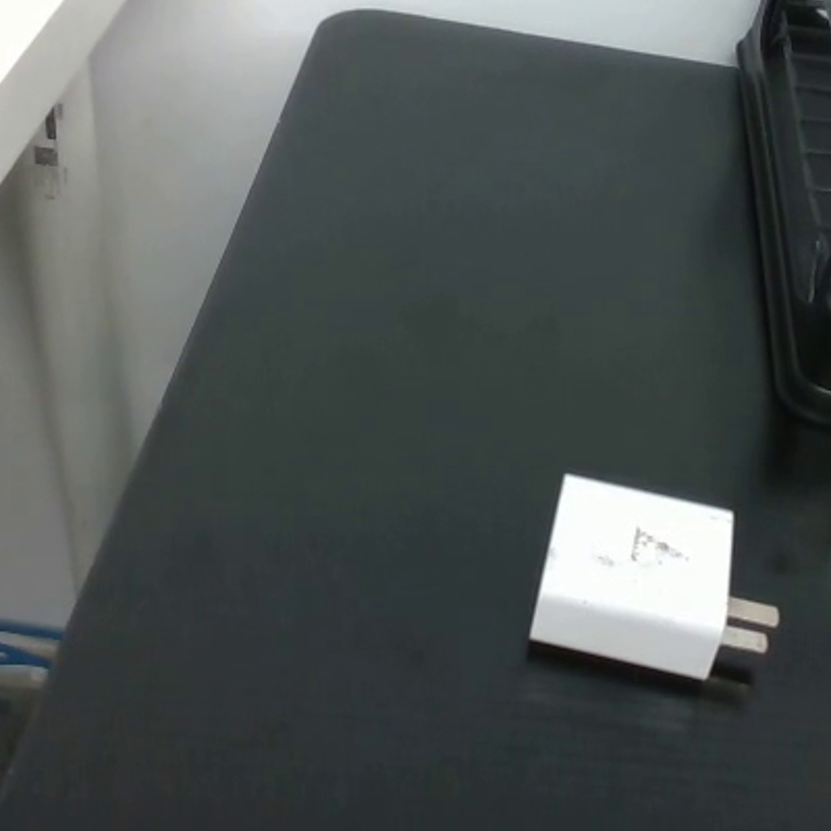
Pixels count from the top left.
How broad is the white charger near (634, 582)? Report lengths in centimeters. 5.0 centimeters
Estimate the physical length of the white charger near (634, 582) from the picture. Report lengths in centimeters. 7.2 centimeters
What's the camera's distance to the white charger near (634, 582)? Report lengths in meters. 0.351 meters
